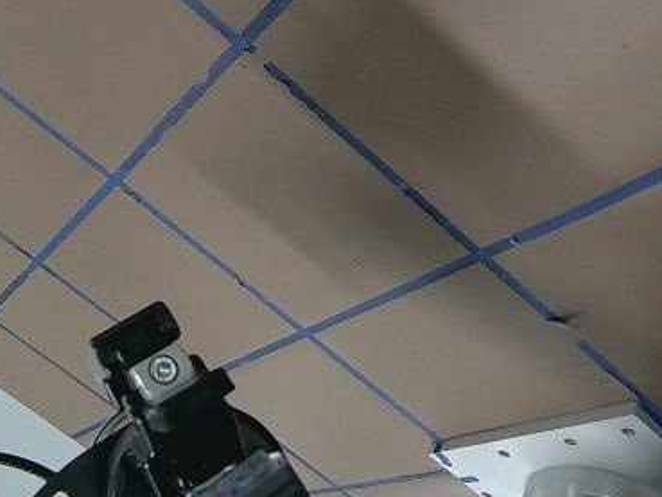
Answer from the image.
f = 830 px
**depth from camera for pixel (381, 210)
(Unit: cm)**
64.4 centimetres

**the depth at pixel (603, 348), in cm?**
66.3 centimetres

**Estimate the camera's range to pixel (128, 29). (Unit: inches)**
23.8 inches

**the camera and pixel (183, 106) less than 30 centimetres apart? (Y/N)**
N

